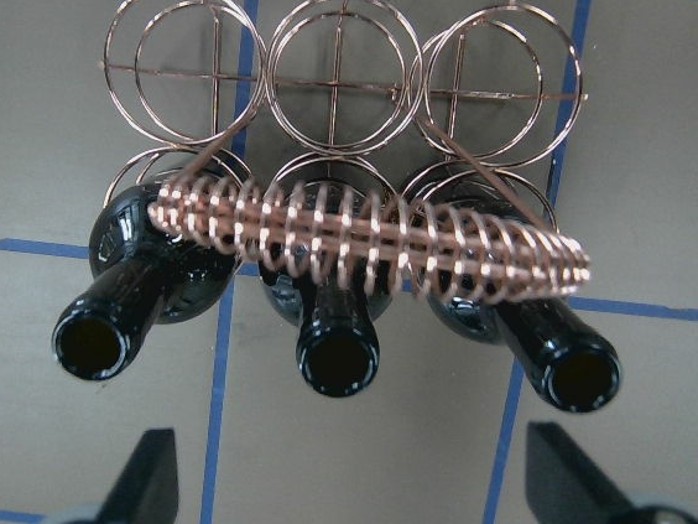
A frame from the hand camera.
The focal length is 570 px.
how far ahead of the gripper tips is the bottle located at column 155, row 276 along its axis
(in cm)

roughly 6.4 cm

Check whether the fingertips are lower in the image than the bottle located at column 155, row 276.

yes

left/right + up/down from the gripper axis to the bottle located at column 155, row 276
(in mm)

70 mm to the left and 34 mm up

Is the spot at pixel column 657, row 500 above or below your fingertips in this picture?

below

